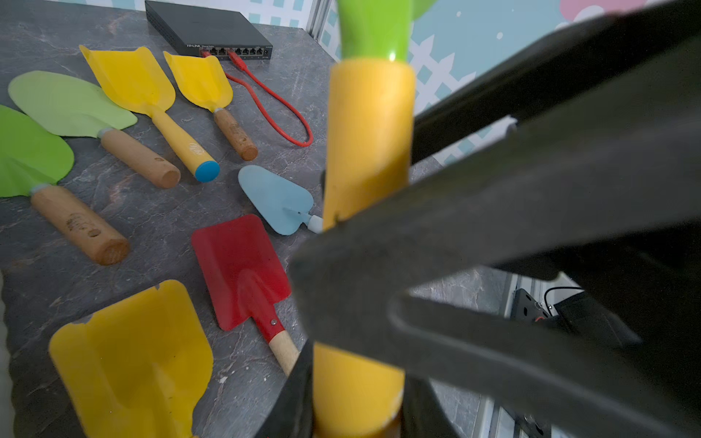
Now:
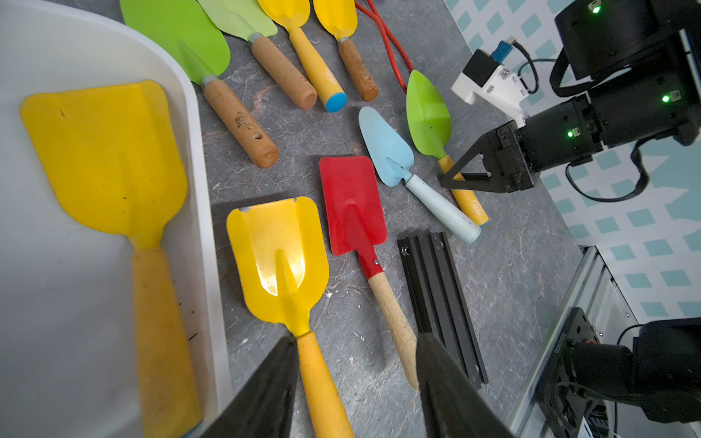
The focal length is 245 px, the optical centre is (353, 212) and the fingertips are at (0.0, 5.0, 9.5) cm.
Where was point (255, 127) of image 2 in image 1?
[93, 225]
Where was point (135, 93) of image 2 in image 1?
out of view
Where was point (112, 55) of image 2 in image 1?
out of view
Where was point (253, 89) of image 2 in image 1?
[108, 183]
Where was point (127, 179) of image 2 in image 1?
out of view
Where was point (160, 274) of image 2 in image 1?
out of view
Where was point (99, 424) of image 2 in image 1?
out of view
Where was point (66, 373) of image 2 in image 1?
out of view
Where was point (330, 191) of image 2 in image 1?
[208, 263]
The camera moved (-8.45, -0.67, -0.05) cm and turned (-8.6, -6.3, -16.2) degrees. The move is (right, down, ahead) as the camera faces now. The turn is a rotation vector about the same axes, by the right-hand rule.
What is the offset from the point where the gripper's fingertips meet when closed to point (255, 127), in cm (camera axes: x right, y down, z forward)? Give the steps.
Match in image 1: (93, 225)
Lens distortion: small
Without the rotation = (93, 225) rotated by (8.6, 6.3, 16.2) degrees = (150, 125)
Shift in x = 150 - 255 = -105 px
Pixels from centre = 150 - 353 = -203 px
Depth = (focal length · move right - pixels from centre · move ahead) / shift = (245 · (-8.45) - (-203) · (-0.05)) / (-105) = (-2070.25 - 10.15) / (-105) = -2080.4 / (-105) = 19.8 cm
Right of the camera ≈ -7.9 cm
Down from the camera ≈ -6.4 cm
Offset = (right, down, depth) - fingertips = (-7.9, -6.4, 19.8) - (0.0, 5.0, 9.5) = (-7.9, -11.4, 10.3) cm
Between the fingers? no
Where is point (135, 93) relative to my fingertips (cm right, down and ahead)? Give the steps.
Match in image 1: out of view, so can't triangulate
Estimated depth ≈ 16.0 cm
Right of the camera ≈ -14.3 cm
Down from the camera ≈ -7.2 cm
Offset = (right, down, depth) - fingertips = (-14.3, -7.2, 16.0) - (0.0, 5.0, 9.5) = (-14.3, -12.2, 6.5) cm
Between the fingers? no
